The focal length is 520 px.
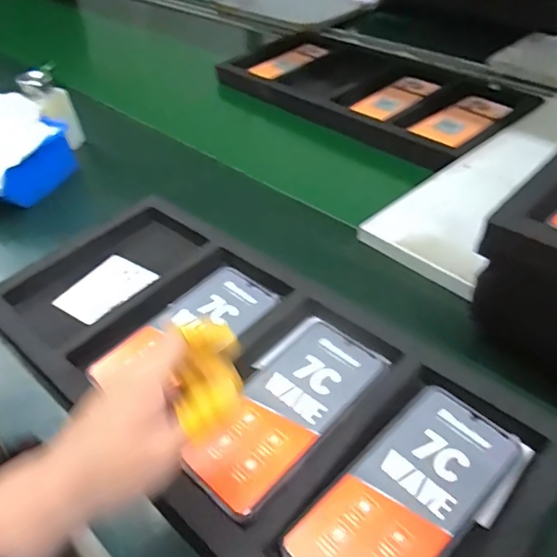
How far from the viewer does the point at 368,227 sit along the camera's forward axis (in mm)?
545

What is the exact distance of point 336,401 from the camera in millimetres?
392

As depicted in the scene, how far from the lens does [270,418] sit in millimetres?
386

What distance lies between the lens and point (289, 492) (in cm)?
34.4

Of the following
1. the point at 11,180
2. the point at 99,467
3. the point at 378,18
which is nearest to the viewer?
the point at 99,467

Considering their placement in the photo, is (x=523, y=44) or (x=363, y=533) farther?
(x=523, y=44)

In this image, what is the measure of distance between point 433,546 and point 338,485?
0.221 feet

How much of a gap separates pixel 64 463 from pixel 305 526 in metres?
0.154

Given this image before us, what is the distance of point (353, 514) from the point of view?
1.082 feet

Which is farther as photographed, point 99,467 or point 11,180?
point 11,180

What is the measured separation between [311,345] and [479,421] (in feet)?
0.456

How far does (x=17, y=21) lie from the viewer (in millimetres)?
1458

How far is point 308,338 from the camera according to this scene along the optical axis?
1.429 ft

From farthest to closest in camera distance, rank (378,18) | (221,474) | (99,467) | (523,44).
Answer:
(378,18)
(523,44)
(221,474)
(99,467)

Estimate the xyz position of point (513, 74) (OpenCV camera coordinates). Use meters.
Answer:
(0.379, -0.329, 0.844)

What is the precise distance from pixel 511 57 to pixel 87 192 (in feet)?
2.344

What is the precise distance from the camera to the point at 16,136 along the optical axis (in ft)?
2.230

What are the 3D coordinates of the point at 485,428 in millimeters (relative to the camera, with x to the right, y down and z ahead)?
(146, 106, 364)

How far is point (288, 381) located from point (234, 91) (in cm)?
64.9

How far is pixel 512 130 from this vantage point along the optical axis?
68.3 cm

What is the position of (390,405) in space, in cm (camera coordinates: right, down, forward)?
(8.3, 9.4, 38.3)

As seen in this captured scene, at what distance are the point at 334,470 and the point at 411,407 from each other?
76 millimetres

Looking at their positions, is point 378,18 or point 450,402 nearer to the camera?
point 450,402
